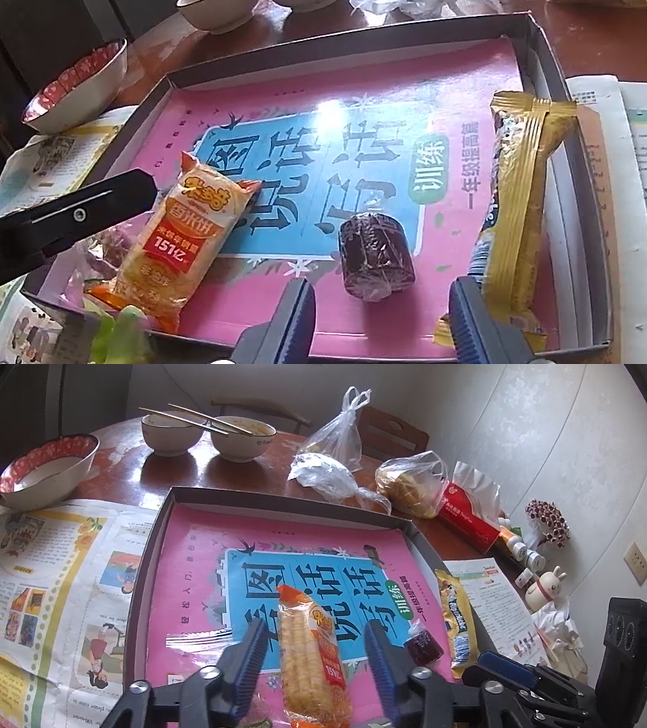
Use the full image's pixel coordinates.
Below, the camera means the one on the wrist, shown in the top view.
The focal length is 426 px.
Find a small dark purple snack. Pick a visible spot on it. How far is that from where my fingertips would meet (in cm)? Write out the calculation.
Where the fingertips would meet: at (388, 297), depth ≈ 12.9 cm
Small dark purple snack: at (377, 254), depth ≈ 16.0 cm
Ahead = object depth − fingertip depth = 16.0 − 12.9 = 3.1 cm
Right of the fingertips ≈ -0.4 cm
Down from the fingertips ≈ -0.8 cm
Total distance = √(ahead² + right² + down²) = √(3.1² + (-0.4)² + (-0.8)²) = 3.2 cm
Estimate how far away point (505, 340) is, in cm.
8.5
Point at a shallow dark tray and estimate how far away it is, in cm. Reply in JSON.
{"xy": [536, 41], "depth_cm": 24.9}
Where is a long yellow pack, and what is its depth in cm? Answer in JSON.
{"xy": [519, 195], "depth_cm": 14.9}
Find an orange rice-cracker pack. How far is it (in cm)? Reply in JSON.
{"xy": [186, 239], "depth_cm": 19.0}
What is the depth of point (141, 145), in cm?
29.8
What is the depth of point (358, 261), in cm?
15.9
